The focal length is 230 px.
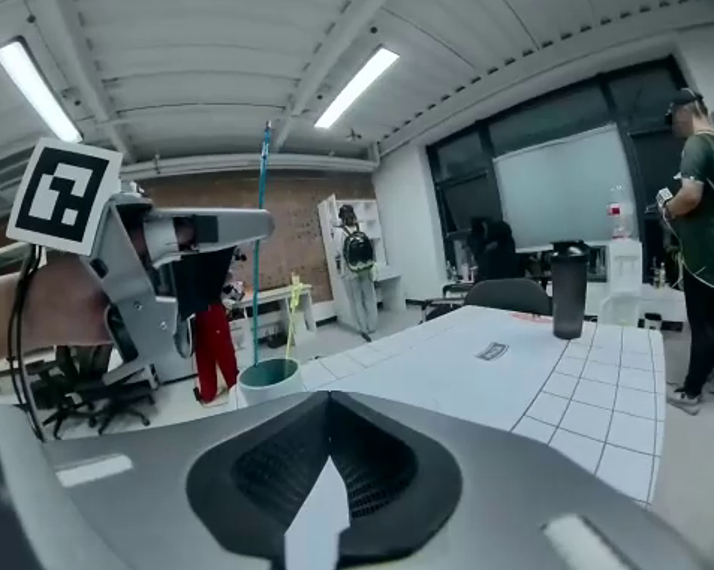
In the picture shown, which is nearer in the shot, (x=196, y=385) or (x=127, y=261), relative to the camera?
(x=127, y=261)

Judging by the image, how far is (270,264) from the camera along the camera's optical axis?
3.067 meters

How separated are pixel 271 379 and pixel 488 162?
348.3 centimetres

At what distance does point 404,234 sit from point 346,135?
1850 mm

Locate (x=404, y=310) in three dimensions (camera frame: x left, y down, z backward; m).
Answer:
(-0.785, 0.417, -3.686)

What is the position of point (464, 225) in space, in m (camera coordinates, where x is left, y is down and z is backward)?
(-1.649, -0.895, -3.258)

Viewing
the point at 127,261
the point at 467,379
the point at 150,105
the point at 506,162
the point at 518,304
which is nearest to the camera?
the point at 127,261

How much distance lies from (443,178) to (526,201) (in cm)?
130.4

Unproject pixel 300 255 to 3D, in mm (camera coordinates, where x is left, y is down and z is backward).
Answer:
(856, -452, -3319)

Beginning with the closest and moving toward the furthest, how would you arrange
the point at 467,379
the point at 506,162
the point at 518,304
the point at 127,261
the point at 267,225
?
1. the point at 127,261
2. the point at 267,225
3. the point at 467,379
4. the point at 518,304
5. the point at 506,162

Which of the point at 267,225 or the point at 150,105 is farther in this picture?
the point at 150,105

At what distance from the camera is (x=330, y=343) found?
2.782 metres

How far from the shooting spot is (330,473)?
22.9cm

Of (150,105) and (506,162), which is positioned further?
(506,162)

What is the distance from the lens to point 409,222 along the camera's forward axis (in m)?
3.606

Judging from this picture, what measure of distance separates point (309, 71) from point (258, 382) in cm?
251.7

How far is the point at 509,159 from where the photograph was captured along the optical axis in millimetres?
2429

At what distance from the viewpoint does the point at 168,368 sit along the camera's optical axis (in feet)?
6.166

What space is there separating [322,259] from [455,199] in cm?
227.4

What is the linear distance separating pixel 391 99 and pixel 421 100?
43.8cm

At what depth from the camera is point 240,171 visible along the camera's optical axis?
2.752 m

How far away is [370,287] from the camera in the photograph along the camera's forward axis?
9.576 feet

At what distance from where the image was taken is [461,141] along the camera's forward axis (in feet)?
9.452
